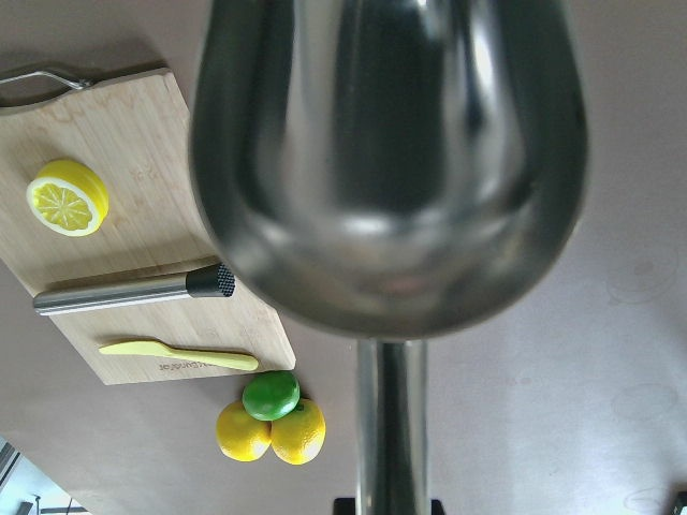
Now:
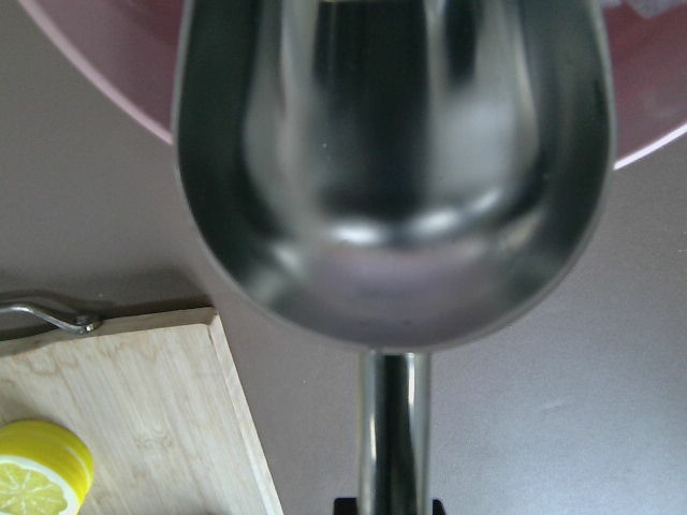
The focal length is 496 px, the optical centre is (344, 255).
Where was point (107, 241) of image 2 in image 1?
[89, 19]
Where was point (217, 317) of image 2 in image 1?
[171, 73]
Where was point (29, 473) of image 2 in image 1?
[64, 191]
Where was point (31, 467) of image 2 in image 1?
[65, 186]
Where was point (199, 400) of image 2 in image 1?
[167, 138]
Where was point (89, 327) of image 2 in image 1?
[87, 83]
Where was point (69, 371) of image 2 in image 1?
[79, 119]
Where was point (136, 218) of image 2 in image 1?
out of view
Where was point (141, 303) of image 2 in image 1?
[120, 68]
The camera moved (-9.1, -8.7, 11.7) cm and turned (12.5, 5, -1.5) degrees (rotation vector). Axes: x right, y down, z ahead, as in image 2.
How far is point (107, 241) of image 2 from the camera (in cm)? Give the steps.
Same point in image 1: (89, 19)
Lens distortion: small
Corrected for the turn = (89, 19) rotated by (-12.5, -5, 1.5) degrees = (59, 127)
Disparity in y = 127 - 241 = -114 px
Pixels from centre = 127 - 255 = -128 px
Depth = (focal length × move down - pixels from centre × move ahead) / disparity = (496 × (-8.7) - (-128) × 11.7) / (-114) = (-4315.2 - (-1497.6)) / (-114) = -2817.6 / (-114) = 24.7 cm
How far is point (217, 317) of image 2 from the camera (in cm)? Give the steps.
Same point in image 1: (171, 73)
Lens distortion: small
Corrected for the turn = (171, 73) rotated by (-12.5, -5, 1.5) degrees = (135, 180)
Disparity in y = 180 - 317 = -137 px
Pixels from centre = 180 - 255 = -75 px
Depth = (focal length × move down - pixels from centre × move ahead) / disparity = (496 × (-8.7) - (-75) × 11.7) / (-137) = (-4315.2 - (-877.5)) / (-137) = -3437.7 / (-137) = 25.1 cm
